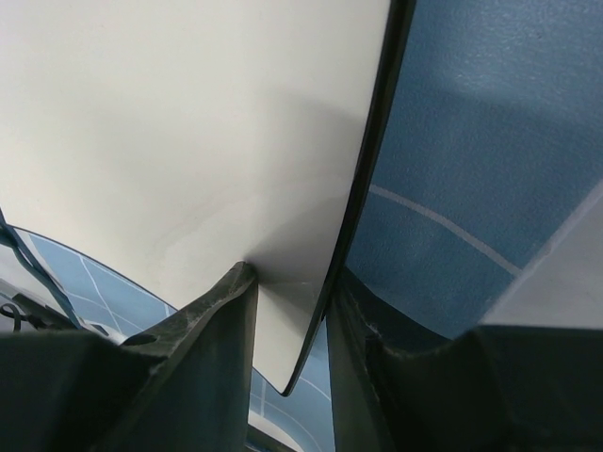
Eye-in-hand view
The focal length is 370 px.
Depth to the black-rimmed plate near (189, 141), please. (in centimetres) 12.8 cm.
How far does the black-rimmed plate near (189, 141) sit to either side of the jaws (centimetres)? Left: 3.6 cm.
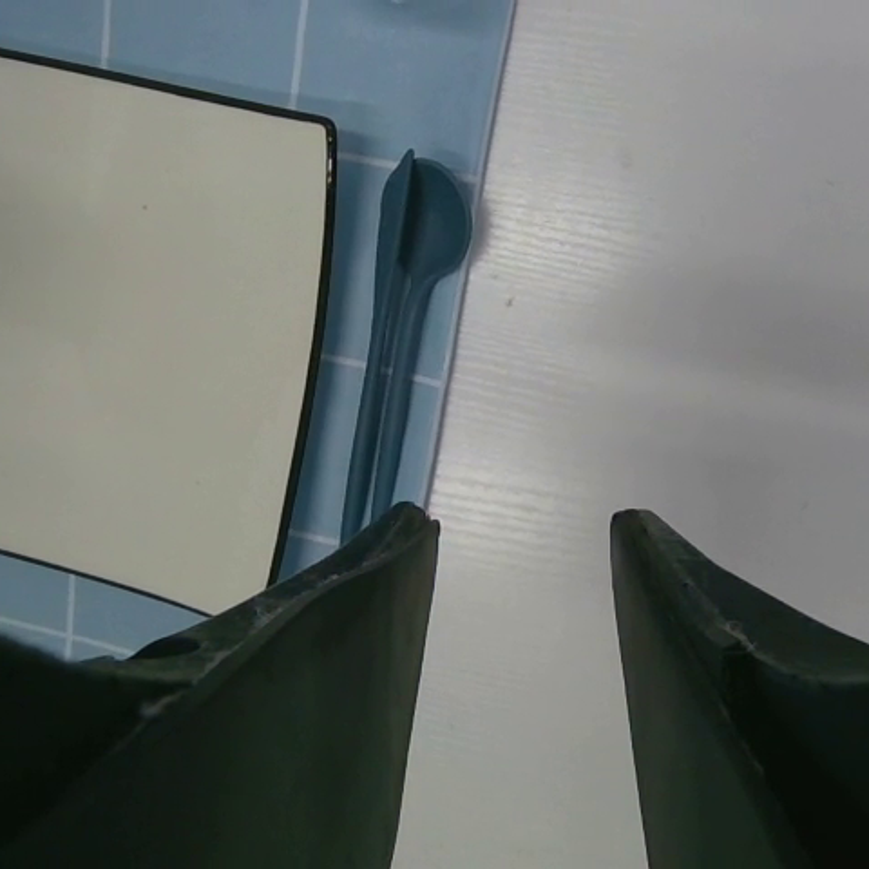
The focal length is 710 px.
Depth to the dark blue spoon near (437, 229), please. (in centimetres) 27.5 cm.
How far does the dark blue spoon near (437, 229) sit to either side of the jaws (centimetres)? Left: 3.5 cm.
